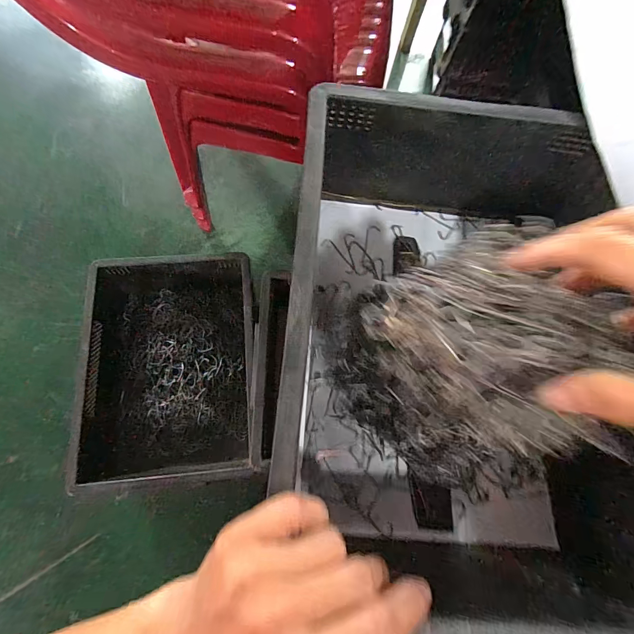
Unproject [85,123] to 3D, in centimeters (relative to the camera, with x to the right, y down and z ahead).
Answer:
(-63.3, -53.0, 93.3)

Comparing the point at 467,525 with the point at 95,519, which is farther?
the point at 95,519

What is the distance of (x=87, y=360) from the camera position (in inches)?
19.85

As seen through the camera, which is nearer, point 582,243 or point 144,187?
point 582,243

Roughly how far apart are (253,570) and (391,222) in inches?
12.16

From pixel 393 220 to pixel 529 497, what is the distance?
0.269 m

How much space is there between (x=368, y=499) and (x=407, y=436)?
59 mm

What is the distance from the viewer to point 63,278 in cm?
83.8

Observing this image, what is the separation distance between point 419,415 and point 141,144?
1016 millimetres

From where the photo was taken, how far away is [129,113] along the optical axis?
0.980 m

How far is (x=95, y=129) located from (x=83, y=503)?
3.010 ft

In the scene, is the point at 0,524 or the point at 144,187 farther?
the point at 144,187

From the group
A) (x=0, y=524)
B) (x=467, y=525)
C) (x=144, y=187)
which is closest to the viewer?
(x=467, y=525)

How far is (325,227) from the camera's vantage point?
348 mm

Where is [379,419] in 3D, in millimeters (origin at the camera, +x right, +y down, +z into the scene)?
(52, 86, 302)

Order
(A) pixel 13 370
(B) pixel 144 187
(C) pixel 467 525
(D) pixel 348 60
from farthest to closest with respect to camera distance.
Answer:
1. (B) pixel 144 187
2. (A) pixel 13 370
3. (D) pixel 348 60
4. (C) pixel 467 525

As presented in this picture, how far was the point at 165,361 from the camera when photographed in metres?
0.563

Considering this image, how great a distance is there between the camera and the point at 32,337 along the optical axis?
30.83 inches

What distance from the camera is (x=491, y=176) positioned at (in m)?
0.332

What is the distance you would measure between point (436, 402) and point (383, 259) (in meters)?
0.142

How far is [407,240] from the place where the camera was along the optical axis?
0.358 metres

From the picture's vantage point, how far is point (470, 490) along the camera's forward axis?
292 mm

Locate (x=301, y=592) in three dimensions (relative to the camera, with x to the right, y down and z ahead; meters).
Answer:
(-0.007, 0.112, 0.147)
